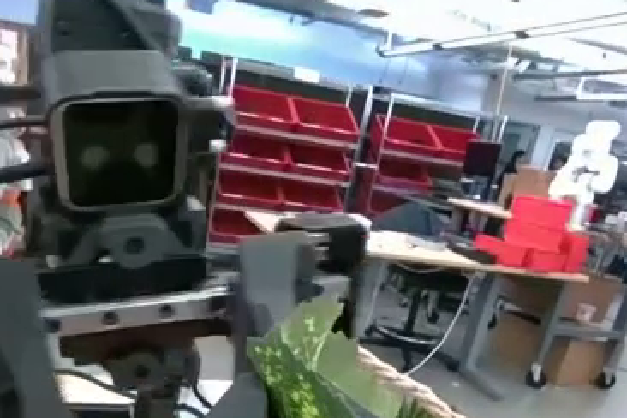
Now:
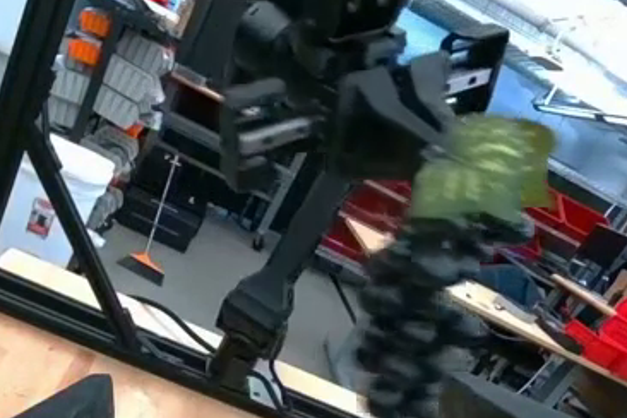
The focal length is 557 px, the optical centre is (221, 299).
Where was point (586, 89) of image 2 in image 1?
[416, 26]
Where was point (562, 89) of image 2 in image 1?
[397, 32]
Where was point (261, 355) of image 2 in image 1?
[182, 384]
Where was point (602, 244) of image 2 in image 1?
[480, 157]
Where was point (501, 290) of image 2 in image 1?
[407, 229]
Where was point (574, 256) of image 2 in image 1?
[461, 175]
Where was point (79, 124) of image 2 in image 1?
out of view
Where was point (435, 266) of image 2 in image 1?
moved
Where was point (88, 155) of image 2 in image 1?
out of view
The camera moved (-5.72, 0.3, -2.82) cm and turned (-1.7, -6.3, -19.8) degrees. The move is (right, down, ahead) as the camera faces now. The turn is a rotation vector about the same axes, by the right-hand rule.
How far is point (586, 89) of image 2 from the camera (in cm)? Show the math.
Match in image 1: (416, 26)
Lens distortion: small
With the camera's turn undone = (416, 26) rotated by (1.7, 6.3, 19.8) degrees = (582, 89)
Shift in x = 582 - 586 = -4 px, too small to triangulate
Depth ≈ 454.1 cm
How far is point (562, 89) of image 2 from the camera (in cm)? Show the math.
Match in image 1: (397, 32)
Lens distortion: small
With the camera's turn undone = (397, 32) rotated by (1.7, 6.3, 19.8) degrees = (559, 89)
Shift in x = 559 - 562 = -3 px, too small to triangulate
Depth ≈ 460.7 cm
